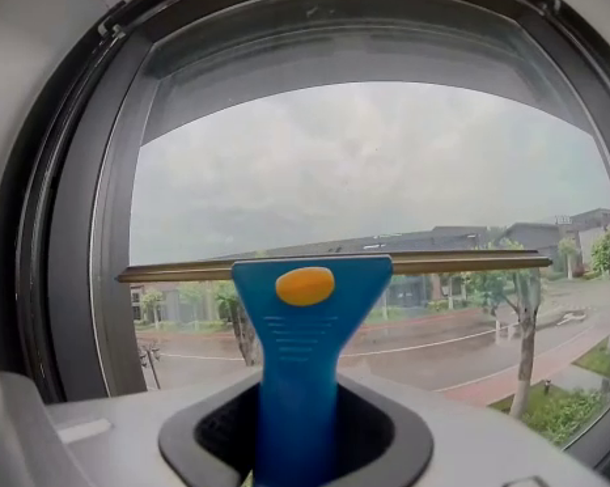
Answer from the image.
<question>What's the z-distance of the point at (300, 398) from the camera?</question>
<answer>~0.065 m</answer>
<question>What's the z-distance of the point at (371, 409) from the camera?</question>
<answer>~0.054 m</answer>
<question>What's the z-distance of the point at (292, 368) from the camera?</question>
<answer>~0.072 m</answer>
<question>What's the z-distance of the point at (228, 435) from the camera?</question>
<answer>~0.052 m</answer>
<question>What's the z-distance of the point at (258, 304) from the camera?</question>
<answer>~0.092 m</answer>
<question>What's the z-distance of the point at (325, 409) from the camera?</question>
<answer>~0.063 m</answer>
